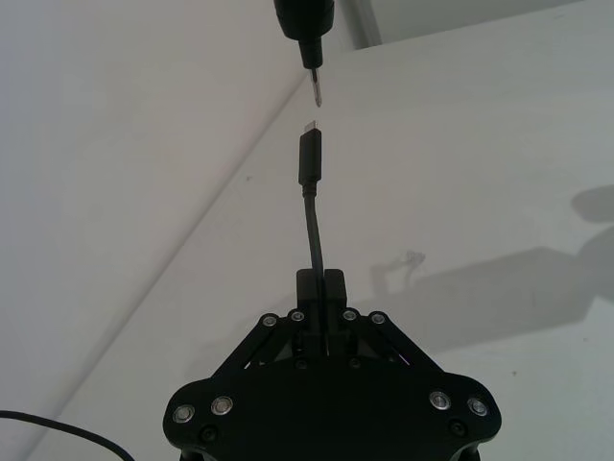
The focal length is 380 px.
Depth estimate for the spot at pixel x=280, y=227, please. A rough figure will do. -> 45 cm
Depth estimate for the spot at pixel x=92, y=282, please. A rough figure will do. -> 43 cm
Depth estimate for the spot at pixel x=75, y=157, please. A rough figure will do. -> 42 cm
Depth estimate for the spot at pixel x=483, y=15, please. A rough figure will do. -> 76 cm
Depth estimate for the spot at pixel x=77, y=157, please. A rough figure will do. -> 42 cm
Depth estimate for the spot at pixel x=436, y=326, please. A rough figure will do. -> 29 cm
